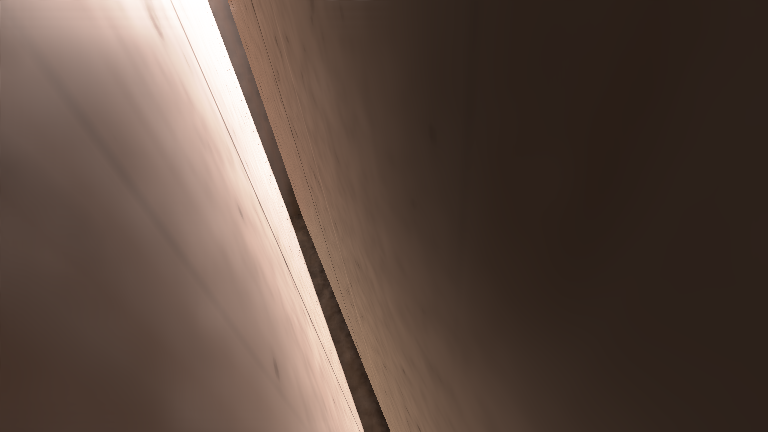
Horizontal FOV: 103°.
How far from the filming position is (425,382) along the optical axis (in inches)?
12.59

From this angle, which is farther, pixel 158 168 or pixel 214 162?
pixel 214 162

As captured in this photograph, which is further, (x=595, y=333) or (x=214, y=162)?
(x=214, y=162)

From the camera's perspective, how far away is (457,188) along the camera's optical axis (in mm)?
130

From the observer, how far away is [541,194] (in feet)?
0.290

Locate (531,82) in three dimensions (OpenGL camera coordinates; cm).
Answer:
(3.8, 3.4, -7.9)

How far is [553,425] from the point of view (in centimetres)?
12.4

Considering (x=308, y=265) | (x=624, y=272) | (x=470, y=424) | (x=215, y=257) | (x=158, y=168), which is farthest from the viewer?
(x=308, y=265)

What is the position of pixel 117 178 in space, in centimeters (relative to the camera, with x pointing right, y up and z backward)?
(-6.1, 0.9, -7.0)

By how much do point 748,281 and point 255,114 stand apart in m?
2.323

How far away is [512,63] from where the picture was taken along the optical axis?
82 millimetres

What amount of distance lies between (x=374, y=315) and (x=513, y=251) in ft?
1.421

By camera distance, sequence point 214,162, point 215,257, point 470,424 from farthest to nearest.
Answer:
point 470,424, point 214,162, point 215,257

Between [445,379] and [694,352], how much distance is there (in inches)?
8.24

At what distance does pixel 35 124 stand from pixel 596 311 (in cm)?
12.8

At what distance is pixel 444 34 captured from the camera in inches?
4.09

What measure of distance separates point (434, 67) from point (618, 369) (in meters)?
0.112

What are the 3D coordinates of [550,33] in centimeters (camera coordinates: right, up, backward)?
(3.8, 4.1, -7.0)

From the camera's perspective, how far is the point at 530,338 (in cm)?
11.8

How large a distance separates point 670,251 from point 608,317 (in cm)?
2.8

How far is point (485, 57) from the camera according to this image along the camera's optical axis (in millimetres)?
90

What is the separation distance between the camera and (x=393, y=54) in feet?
0.465

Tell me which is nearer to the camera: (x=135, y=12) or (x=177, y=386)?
(x=177, y=386)
